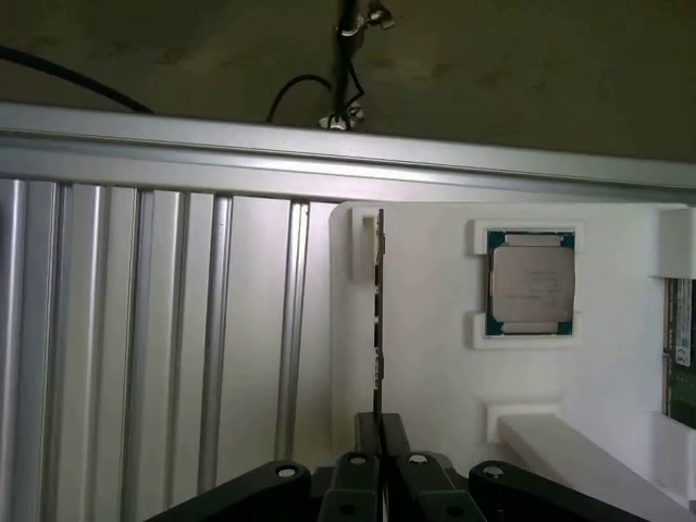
(1) Any ribbed aluminium counter in view?
Solution: Yes.
(2) At which pixel can you see a white holder, and how far away, in inches?
Solution: (435, 359), 8.7 in
(3) Measure the surface at (483, 129) to the surface at (409, 327), straight line. (Unit: inches) Leave out the unit.
Solution: 39.8
(4) What depth does the camera see the square silver processor at in inches? Leave out the unit.
Solution: 8.2
